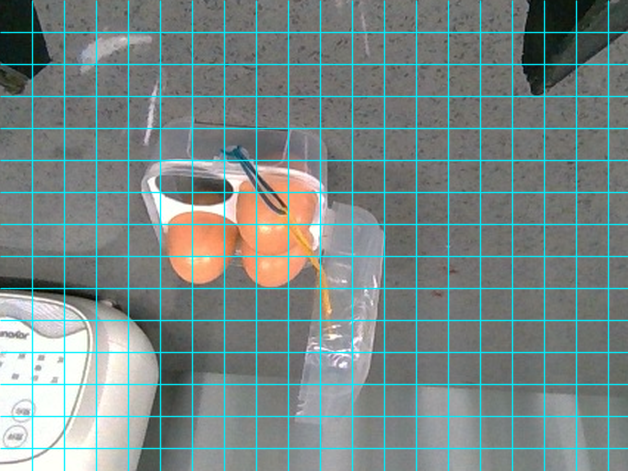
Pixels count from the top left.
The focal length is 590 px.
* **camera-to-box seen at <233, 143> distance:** 31.2 centimeters.
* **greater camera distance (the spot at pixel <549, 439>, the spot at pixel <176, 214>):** The spot at pixel <549, 439>.
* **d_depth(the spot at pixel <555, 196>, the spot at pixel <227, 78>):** 7.2 centimeters.
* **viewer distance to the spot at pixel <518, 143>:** 32.0 centimeters.
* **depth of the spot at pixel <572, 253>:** 42.9 centimeters.
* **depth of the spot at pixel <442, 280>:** 48.0 centimeters.
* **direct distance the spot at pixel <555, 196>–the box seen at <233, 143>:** 20.3 centimeters.
